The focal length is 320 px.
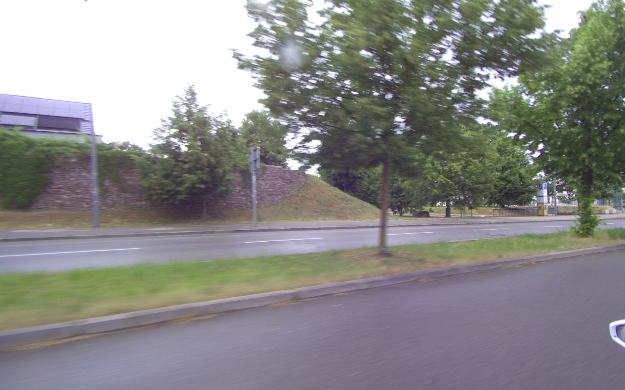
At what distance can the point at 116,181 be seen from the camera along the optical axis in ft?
55.6

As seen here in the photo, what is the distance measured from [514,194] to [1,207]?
4414 cm

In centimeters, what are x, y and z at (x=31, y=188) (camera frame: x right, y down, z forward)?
(-1330, -41, 1502)

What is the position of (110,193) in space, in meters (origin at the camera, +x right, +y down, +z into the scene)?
(-10.72, -0.21, 16.79)

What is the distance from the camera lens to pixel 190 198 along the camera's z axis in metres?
18.8

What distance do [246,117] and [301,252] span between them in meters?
3.28

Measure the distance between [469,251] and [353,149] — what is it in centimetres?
419

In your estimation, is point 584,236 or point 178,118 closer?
point 584,236

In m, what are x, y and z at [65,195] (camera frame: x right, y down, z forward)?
(-12.31, -0.08, 15.79)

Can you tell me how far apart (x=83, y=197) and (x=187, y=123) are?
6.31m

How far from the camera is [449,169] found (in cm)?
2640

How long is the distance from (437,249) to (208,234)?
8.09m

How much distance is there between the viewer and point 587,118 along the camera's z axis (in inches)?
424

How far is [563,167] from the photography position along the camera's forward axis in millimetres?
12176

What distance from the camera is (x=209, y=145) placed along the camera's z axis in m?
16.3

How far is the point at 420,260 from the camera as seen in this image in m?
6.74

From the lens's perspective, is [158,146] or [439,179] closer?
[158,146]

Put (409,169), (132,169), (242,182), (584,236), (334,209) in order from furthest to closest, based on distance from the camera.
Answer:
1. (334,209)
2. (242,182)
3. (132,169)
4. (584,236)
5. (409,169)

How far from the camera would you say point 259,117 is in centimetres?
725

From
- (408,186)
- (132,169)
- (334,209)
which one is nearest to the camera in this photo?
(132,169)

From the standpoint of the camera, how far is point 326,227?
51.9 feet

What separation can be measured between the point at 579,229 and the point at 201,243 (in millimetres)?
13793

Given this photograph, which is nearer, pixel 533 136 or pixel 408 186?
pixel 533 136
